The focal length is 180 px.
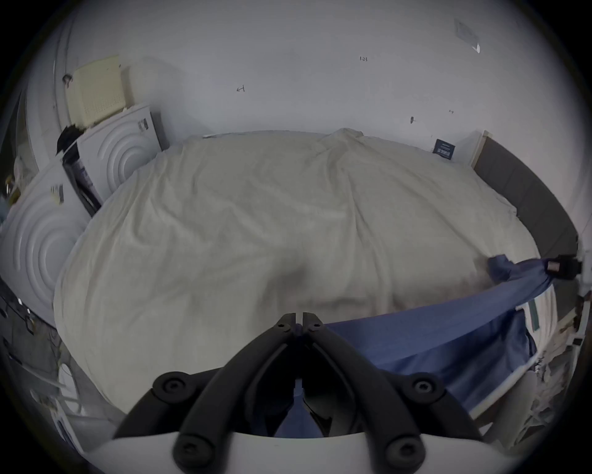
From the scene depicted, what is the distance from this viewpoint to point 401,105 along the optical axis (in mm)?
678

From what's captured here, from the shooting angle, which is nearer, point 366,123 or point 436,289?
point 436,289

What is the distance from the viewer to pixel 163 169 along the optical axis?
53.9 centimetres

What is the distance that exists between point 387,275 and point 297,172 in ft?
1.19

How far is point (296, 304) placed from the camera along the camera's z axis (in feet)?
0.80

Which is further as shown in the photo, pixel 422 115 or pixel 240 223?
pixel 422 115

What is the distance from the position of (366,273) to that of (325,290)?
7.9 cm

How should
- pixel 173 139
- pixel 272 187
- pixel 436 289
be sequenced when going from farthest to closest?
pixel 173 139
pixel 272 187
pixel 436 289

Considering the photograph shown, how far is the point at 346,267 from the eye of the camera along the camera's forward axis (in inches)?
11.17

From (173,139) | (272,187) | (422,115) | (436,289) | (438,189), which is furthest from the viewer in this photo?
(173,139)

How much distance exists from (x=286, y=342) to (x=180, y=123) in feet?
4.45

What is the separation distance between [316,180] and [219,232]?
0.28 m

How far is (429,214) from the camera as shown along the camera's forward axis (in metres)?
0.39

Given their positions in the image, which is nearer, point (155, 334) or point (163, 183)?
point (155, 334)

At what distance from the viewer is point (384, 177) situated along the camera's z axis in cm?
49.4

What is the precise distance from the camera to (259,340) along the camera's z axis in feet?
0.25

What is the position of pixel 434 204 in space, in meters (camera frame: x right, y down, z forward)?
(0.418, -0.100, 0.422)

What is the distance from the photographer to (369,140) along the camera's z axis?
0.74 m

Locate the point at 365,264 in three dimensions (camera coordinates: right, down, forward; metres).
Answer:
(0.120, 0.046, 0.289)

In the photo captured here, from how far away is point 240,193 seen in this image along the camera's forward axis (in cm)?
40.7

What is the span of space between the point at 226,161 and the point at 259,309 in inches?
20.43

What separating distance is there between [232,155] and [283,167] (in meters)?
0.23

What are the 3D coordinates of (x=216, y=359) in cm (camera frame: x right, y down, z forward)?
(-10.7, 16.4, 18.5)
